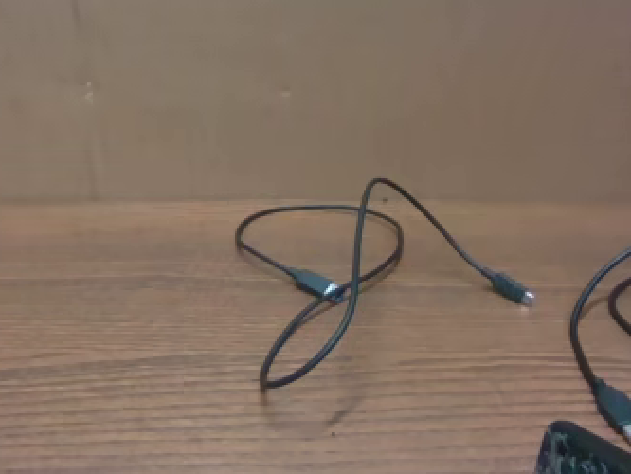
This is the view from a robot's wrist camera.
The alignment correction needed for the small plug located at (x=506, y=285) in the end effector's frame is 199 millimeters to the right and 161 millimeters down.
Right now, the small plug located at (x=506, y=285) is 417 millimeters from the gripper tips.
